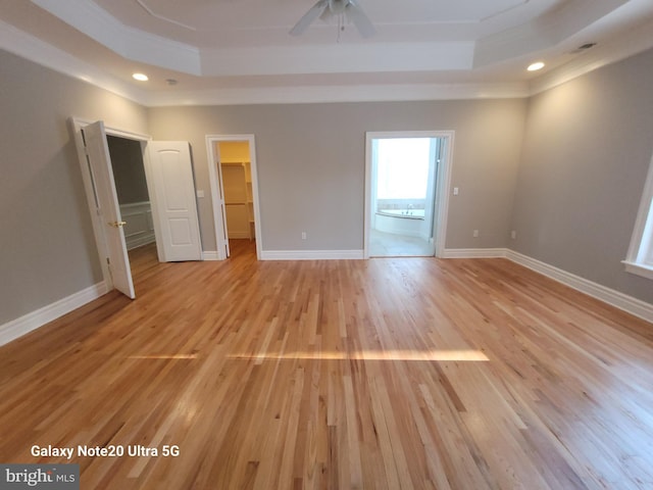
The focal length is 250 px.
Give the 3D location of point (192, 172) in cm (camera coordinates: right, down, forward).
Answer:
(-232, -126, 439)

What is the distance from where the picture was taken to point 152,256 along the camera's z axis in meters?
4.98

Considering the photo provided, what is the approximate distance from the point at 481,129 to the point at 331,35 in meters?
2.79

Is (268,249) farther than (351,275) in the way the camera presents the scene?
Yes

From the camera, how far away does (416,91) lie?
4055 millimetres

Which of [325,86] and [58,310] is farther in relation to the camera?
[325,86]

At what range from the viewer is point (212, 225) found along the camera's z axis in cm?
464

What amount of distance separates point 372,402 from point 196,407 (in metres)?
1.11

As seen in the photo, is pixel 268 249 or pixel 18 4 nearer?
pixel 18 4

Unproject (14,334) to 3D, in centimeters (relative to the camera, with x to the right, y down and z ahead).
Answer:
(-287, 82, 234)

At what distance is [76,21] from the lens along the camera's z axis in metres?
2.37

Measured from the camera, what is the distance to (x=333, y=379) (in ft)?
5.96

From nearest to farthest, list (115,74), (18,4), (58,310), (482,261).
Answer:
1. (18,4)
2. (58,310)
3. (115,74)
4. (482,261)

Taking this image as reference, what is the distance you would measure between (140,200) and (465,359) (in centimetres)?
701

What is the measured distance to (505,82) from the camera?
3934mm

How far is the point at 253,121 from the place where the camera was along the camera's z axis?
4.25 m

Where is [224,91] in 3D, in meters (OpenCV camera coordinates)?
(-1.64, -2.48, 4.11)

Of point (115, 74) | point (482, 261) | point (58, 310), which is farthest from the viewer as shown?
point (482, 261)

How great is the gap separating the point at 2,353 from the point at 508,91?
680 cm

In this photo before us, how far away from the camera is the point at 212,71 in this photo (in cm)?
354

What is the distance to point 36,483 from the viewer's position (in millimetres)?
1212

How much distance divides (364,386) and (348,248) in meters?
3.09

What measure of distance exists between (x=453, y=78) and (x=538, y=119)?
1458 millimetres
